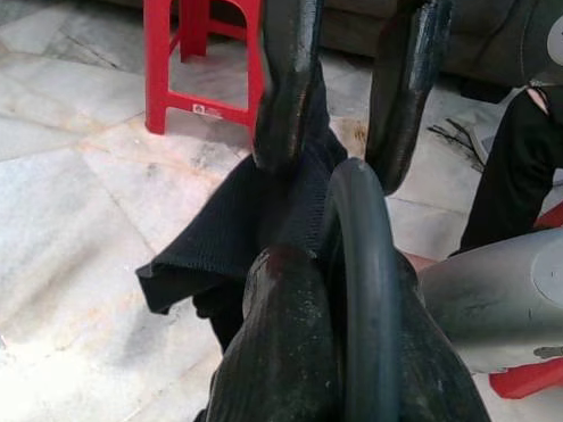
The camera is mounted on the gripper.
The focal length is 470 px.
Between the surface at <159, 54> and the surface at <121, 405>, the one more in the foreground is the surface at <121, 405>.
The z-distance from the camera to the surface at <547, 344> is 28.6 cm.
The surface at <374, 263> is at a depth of 6.1 cm.
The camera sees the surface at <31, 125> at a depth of 114.8 cm.
